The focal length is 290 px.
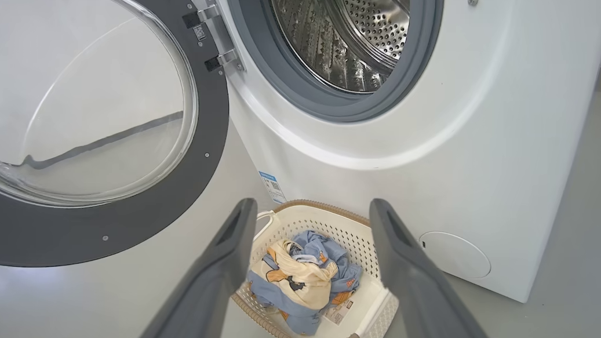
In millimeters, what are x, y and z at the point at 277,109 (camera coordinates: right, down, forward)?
(-40, -105, 504)

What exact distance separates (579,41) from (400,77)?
153 millimetres

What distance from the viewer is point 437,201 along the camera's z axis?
14.67 inches

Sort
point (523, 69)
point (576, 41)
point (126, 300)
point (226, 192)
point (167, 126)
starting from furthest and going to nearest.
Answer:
point (226, 192), point (126, 300), point (167, 126), point (523, 69), point (576, 41)

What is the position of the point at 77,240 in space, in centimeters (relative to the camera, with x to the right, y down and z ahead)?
(-29.9, 9.6, 37.8)

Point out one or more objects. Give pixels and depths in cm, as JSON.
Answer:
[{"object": "basket", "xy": [339, 225], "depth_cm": 50.7}]

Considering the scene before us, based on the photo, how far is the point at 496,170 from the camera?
291mm

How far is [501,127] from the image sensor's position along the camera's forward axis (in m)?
0.261

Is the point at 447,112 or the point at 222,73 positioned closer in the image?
the point at 447,112

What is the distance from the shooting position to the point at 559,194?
0.863 ft

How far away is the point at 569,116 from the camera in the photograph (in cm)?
21.9

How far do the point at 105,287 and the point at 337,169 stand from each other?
2.061ft

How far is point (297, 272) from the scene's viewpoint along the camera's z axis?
470 millimetres

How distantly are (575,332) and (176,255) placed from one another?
2.437ft

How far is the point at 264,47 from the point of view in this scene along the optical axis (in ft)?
1.484

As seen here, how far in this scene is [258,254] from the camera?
52.9cm

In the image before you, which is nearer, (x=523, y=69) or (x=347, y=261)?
(x=523, y=69)

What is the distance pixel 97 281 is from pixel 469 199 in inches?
32.60
